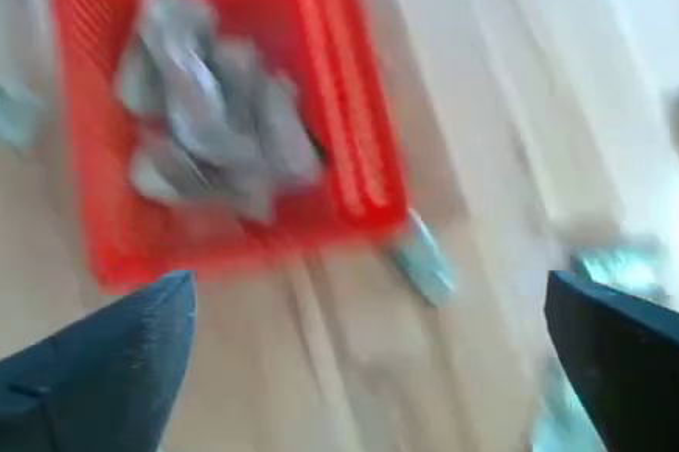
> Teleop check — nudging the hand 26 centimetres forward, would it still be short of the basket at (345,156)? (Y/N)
N
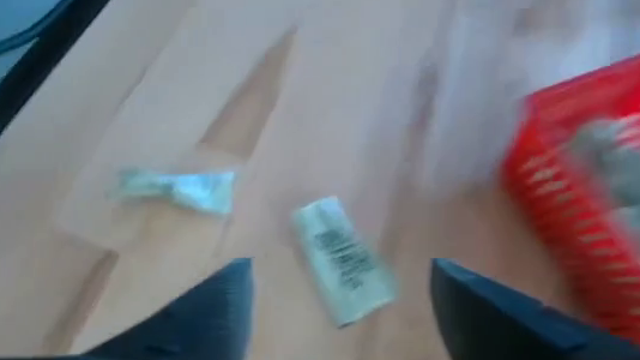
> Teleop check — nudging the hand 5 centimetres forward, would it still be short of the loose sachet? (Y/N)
Y
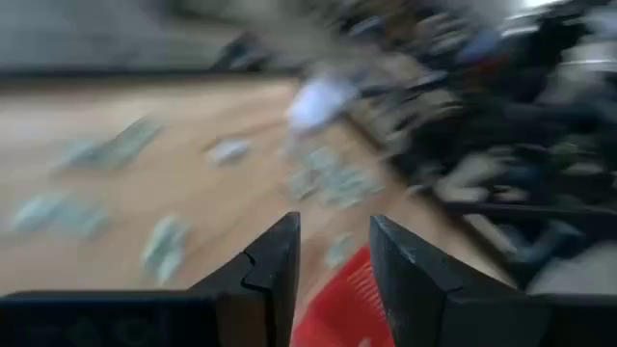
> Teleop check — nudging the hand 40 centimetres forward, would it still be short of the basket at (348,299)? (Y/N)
N
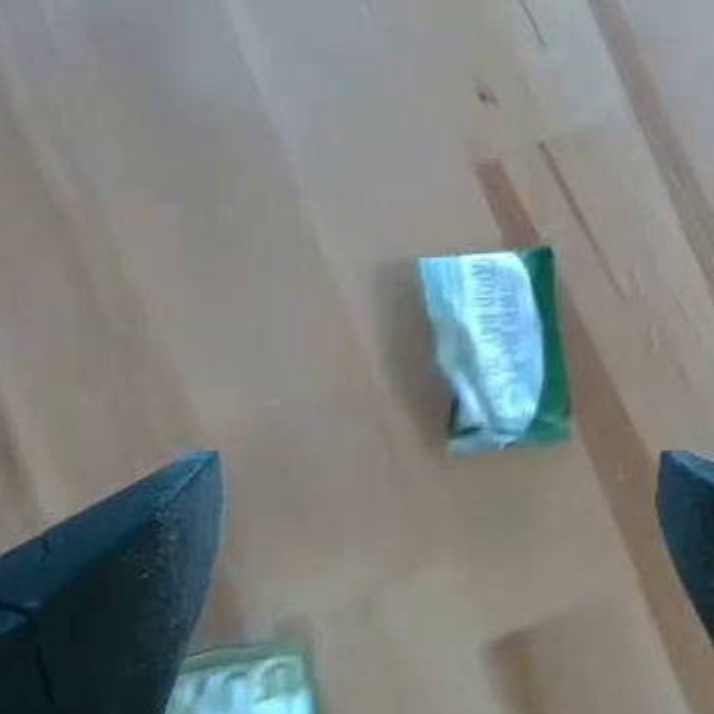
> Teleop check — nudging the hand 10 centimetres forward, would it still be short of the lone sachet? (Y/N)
N
